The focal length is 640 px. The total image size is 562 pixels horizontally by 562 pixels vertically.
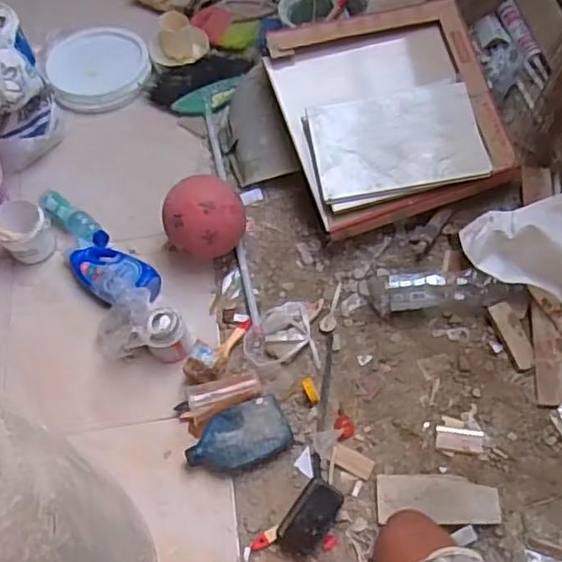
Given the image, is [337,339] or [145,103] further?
[145,103]

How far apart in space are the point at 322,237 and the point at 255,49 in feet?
2.083

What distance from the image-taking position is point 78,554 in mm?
754

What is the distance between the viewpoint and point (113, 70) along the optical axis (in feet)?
5.778

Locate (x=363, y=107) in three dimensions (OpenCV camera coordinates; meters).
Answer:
(0.187, -0.391, 1.451)

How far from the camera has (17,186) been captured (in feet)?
5.240

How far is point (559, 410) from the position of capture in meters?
1.233

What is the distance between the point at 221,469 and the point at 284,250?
53.0cm

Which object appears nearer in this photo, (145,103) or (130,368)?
(130,368)

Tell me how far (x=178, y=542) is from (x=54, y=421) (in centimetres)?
36.2

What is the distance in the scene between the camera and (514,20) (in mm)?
1688

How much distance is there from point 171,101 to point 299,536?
1124 mm

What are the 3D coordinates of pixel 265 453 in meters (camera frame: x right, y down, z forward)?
(-0.030, 0.346, 1.262)

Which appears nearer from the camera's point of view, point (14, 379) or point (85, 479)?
point (85, 479)

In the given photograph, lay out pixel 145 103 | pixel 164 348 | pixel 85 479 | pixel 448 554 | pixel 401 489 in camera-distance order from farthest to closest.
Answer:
pixel 145 103
pixel 164 348
pixel 401 489
pixel 85 479
pixel 448 554

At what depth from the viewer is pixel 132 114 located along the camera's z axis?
66.40 inches

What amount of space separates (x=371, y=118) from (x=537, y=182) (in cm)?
41.5

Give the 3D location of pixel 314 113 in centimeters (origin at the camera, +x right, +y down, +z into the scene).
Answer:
(7.8, -38.0, 147.1)

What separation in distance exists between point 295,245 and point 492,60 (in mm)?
711

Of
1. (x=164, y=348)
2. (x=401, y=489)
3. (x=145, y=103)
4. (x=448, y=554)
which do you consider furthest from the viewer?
(x=145, y=103)

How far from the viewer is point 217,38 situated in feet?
5.894

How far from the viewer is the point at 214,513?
124.5 centimetres

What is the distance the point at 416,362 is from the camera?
1332 mm
